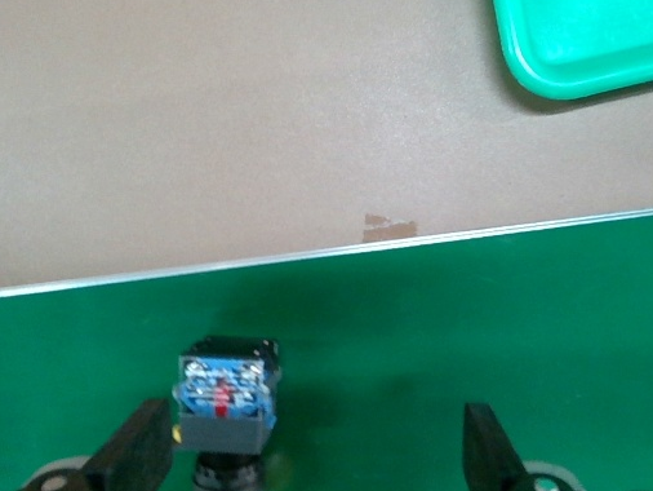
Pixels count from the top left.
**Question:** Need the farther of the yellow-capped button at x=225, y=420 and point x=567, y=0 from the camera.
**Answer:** point x=567, y=0

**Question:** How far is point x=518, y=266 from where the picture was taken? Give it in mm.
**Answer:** around 202 mm

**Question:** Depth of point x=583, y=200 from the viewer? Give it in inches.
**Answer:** around 10.2 in

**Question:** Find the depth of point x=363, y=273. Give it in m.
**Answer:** around 0.210 m

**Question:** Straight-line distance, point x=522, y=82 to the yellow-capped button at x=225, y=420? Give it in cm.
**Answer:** around 20.1 cm

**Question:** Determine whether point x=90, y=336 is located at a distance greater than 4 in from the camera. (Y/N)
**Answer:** Y

